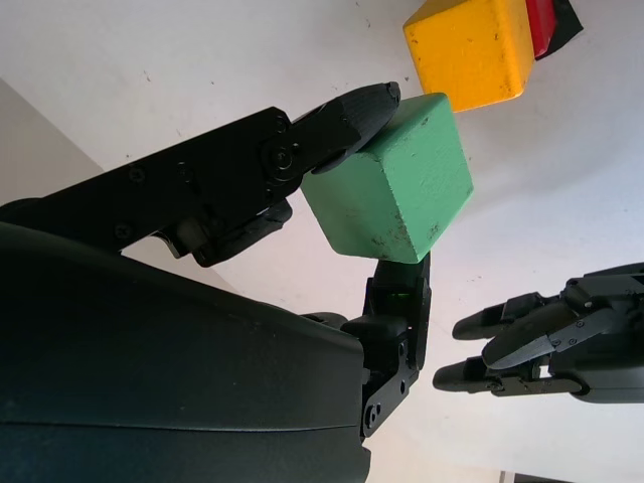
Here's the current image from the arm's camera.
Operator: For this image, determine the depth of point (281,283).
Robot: About 60.1 cm
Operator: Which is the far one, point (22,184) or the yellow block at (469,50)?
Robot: Point (22,184)
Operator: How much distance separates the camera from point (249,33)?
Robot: About 33.6 cm
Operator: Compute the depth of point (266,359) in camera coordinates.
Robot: About 7.1 cm
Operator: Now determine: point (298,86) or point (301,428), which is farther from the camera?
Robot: Point (298,86)
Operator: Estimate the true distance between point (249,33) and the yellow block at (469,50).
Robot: About 22.3 cm
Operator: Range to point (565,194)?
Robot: About 31.2 cm
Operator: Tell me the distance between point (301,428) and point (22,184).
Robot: About 65.2 cm
